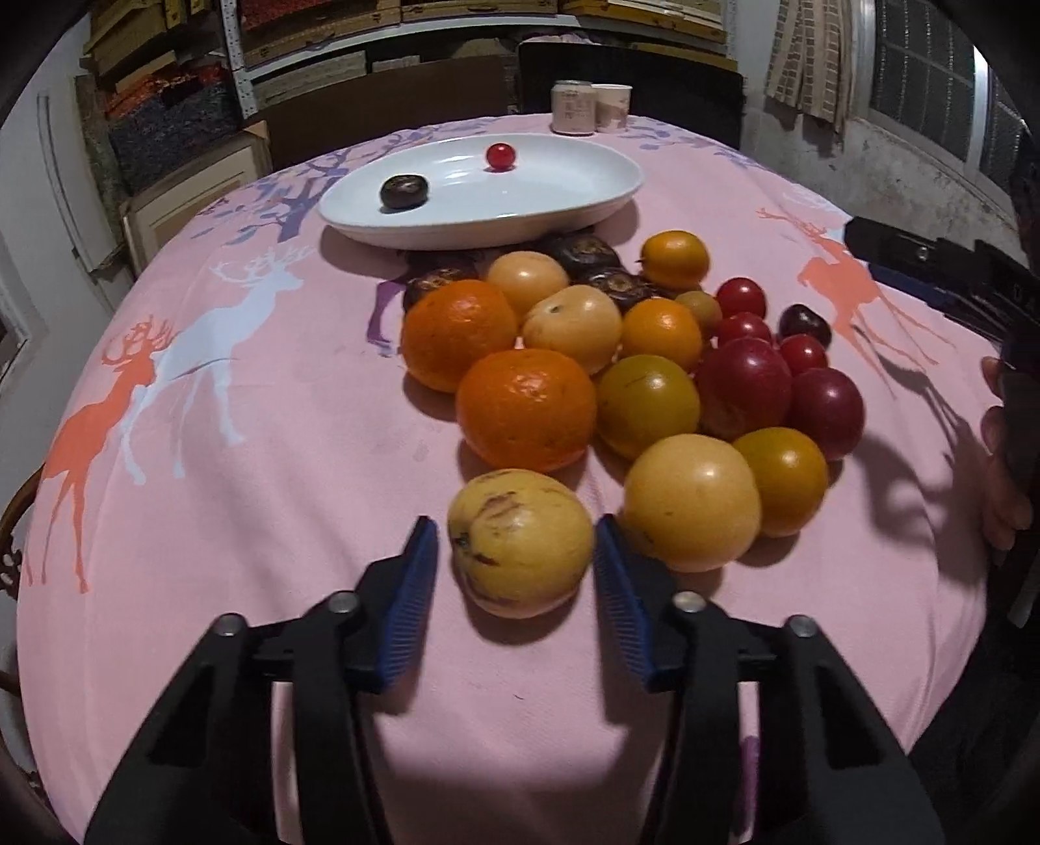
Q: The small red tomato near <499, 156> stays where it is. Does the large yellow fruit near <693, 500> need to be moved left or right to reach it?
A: left
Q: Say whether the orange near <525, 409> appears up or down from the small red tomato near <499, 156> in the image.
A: down
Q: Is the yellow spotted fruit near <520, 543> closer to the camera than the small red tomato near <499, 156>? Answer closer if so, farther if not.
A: closer
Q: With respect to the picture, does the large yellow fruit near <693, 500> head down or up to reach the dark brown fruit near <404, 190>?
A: up
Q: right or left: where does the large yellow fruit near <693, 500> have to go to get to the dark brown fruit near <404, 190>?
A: left
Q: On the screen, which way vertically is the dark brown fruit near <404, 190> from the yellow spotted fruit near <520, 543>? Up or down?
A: up
